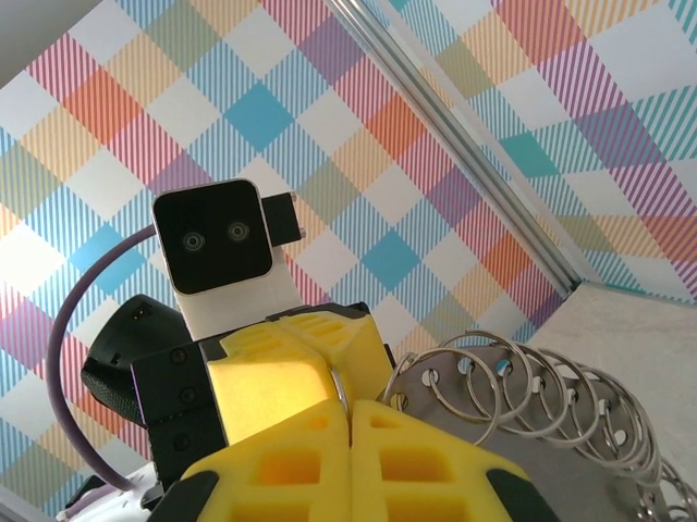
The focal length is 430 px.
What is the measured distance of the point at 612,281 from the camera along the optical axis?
780 millimetres

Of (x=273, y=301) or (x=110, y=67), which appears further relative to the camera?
(x=110, y=67)

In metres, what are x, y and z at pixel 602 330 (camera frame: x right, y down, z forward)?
(0.437, 0.114, 0.715)

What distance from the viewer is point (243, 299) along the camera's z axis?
0.573 ft

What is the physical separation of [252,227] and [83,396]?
2.355 ft

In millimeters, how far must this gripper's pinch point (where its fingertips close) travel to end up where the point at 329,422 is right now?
15

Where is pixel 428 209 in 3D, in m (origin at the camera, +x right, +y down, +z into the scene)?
(0.162, -0.101, 0.814)

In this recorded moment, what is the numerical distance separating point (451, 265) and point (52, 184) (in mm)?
705

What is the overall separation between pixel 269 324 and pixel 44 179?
70.3 centimetres

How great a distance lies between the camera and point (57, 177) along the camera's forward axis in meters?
0.673

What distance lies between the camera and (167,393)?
155 mm

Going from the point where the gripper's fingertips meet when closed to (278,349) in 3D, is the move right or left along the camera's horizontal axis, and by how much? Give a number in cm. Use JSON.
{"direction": "left", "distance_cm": 1.9}

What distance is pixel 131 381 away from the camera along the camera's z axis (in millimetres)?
217

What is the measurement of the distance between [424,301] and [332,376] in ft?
2.480

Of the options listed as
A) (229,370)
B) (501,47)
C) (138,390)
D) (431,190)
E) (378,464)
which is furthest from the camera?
(431,190)

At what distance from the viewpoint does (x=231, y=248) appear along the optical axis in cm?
17.4

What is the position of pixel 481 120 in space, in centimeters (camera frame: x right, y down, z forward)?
(23.3, -24.0, 71.9)

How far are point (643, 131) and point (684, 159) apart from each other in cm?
5.3

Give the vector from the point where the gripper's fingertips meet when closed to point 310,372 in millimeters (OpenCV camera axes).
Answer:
(-9, -10, 5)

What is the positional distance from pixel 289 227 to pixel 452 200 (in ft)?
2.254

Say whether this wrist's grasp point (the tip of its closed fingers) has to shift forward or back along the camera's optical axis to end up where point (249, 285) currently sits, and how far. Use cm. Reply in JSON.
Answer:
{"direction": "forward", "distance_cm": 8.3}

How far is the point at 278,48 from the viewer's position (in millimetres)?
722

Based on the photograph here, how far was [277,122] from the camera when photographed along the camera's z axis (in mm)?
736

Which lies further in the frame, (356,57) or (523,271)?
(523,271)

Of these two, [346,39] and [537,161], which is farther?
[346,39]

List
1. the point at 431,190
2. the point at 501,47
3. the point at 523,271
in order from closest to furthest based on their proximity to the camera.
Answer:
the point at 501,47, the point at 431,190, the point at 523,271

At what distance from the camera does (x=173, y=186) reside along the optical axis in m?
0.713
